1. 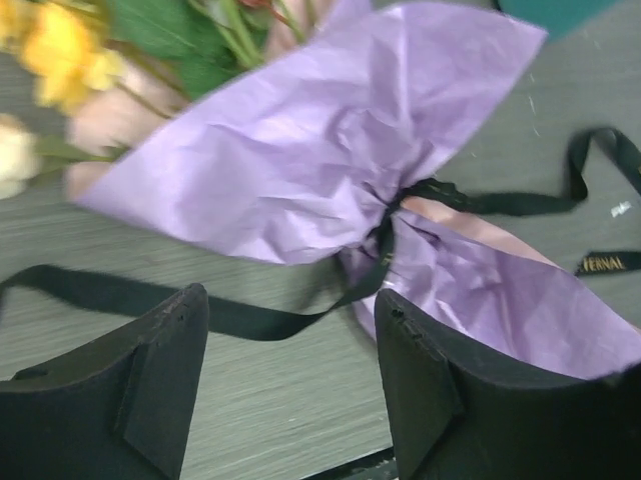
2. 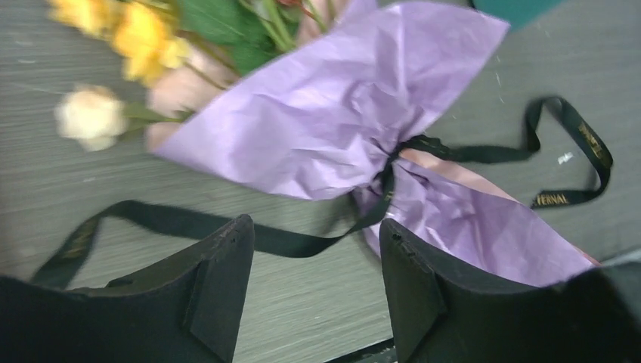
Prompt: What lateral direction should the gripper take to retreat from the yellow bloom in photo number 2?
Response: Right.

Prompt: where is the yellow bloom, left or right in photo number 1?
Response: Left.

